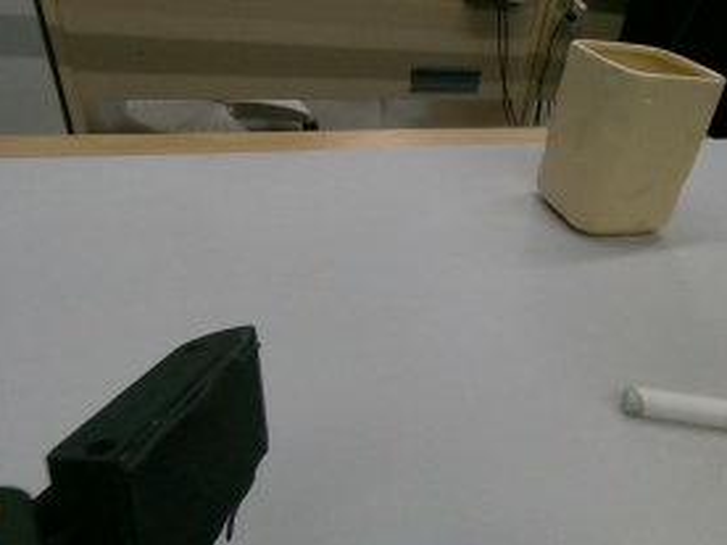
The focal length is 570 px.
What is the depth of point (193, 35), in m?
1.28
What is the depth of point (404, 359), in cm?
25.9
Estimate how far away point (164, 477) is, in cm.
6.5
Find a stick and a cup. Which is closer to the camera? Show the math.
Stick: pixel (691, 406), depth ~ 25.2 cm
Cup: pixel (625, 130), depth ~ 33.6 cm
Comparison: 25.2 < 33.6
Answer: stick
